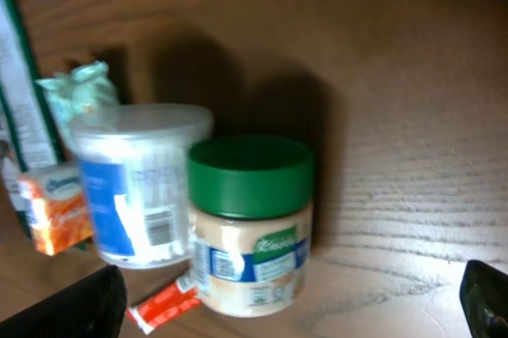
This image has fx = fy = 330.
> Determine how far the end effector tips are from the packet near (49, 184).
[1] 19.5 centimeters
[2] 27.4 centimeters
2
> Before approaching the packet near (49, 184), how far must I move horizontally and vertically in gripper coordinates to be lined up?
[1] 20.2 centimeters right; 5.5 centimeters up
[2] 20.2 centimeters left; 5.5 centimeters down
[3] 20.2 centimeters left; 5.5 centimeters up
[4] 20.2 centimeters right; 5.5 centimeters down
2
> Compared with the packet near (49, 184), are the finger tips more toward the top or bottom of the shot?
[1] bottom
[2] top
1
